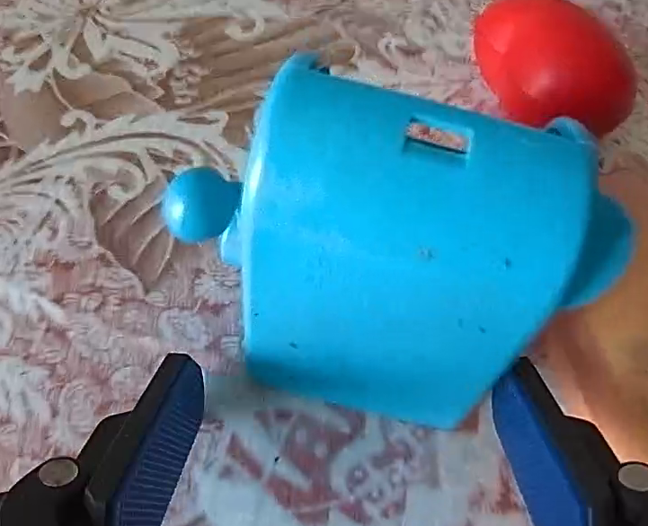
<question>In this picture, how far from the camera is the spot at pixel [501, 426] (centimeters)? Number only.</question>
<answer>11.2</answer>
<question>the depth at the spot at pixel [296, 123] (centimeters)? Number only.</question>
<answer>7.8</answer>
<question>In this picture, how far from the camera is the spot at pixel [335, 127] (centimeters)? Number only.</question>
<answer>7.8</answer>
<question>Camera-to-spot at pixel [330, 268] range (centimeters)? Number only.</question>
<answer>8.6</answer>
